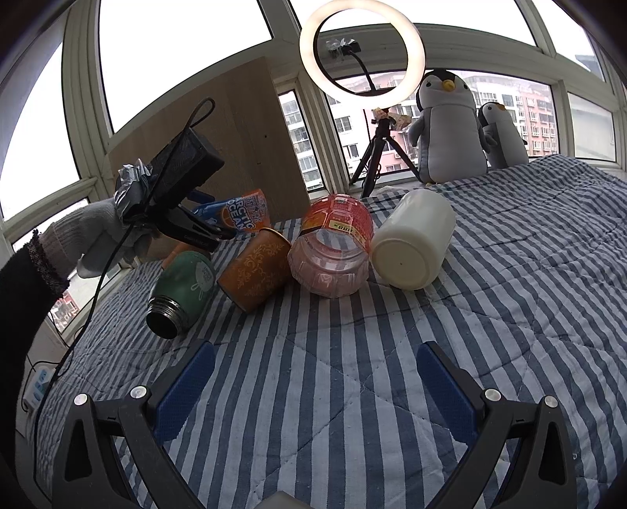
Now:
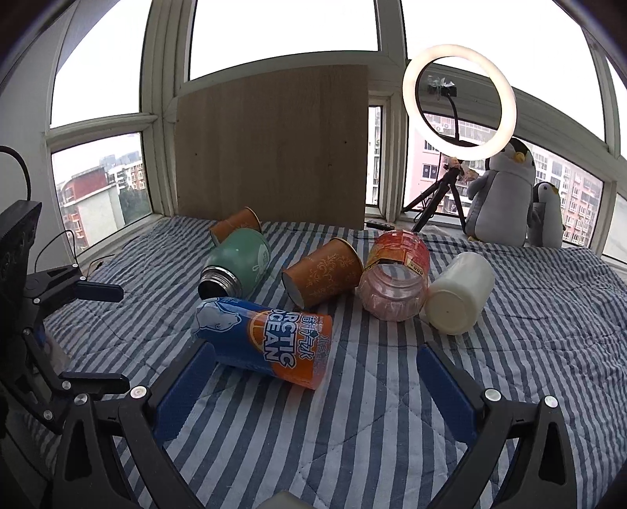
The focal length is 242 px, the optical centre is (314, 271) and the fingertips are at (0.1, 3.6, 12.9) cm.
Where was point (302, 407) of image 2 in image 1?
[250, 418]
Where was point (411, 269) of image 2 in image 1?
[337, 230]
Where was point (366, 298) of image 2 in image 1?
[308, 280]
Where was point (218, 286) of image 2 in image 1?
[161, 316]
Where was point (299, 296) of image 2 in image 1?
[237, 300]
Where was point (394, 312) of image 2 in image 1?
[346, 285]
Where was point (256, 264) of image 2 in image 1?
[195, 282]
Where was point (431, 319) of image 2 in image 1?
[387, 279]
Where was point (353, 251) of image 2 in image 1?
[280, 236]
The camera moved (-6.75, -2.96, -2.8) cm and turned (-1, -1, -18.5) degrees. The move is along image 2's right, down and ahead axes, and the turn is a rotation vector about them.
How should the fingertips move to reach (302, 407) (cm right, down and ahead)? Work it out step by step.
Match in image 1: (250, 418)
Lens distortion: too large to triangulate
Estimated depth ≈ 18.4 cm
Right of the camera ≈ -1.0 cm
Down from the camera ≈ 11.7 cm
Offset = (right, down, depth) - fingertips = (-1.0, 11.7, 18.4) - (0.1, 3.6, 12.9) = (-1.1, 8.1, 5.5) cm
Between the fingers? no
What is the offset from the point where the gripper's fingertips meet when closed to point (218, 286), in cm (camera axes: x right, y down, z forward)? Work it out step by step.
Match in image 1: (161, 316)
Lens distortion: too large to triangulate
Estimated depth ≈ 26.6 cm
Right of the camera ≈ -11.2 cm
Down from the camera ≈ 1.8 cm
Offset = (right, down, depth) - fingertips = (-11.2, 1.8, 26.6) - (0.1, 3.6, 12.9) = (-11.3, -1.8, 13.7) cm
Between the fingers? no
